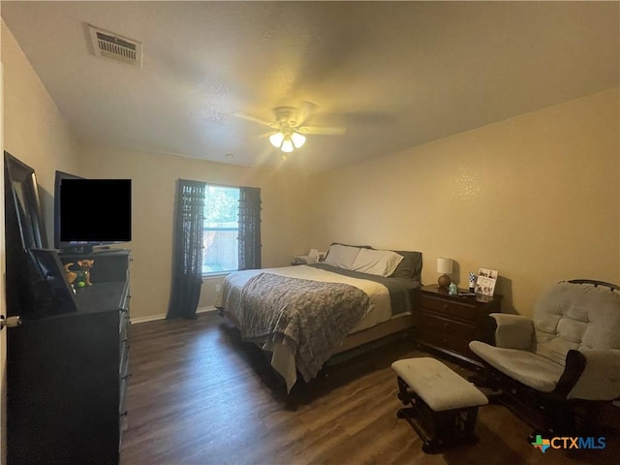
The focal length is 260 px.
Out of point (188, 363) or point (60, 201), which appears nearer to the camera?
point (60, 201)

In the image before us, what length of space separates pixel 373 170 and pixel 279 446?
362 centimetres

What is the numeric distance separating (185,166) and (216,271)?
1.79 metres

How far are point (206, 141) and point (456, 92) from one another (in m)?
2.79

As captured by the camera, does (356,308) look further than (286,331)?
Yes

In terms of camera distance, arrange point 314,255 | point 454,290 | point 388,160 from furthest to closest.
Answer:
point 314,255 → point 388,160 → point 454,290

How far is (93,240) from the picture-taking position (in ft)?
6.40

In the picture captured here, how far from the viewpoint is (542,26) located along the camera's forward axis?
1.42 meters

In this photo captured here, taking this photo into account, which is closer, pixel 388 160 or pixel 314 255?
pixel 388 160

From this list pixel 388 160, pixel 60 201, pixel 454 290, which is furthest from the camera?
pixel 388 160

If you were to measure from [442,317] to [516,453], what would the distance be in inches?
49.7

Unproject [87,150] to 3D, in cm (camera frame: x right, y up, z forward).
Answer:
(-289, 107, 341)

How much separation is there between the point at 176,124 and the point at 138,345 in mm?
2528

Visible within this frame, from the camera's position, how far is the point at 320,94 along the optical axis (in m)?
2.14

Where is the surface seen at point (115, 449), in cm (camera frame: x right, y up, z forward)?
(-100, -112, 135)

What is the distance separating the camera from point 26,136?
167cm

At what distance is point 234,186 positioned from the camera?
14.9 feet

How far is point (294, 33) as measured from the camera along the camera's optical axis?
1.48 meters

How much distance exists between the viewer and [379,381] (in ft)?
7.88

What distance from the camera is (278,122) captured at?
8.47 ft

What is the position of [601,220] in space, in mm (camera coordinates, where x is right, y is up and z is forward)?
(2387, 99, 2148)

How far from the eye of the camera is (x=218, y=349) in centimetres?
298

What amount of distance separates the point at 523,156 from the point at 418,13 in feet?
6.59
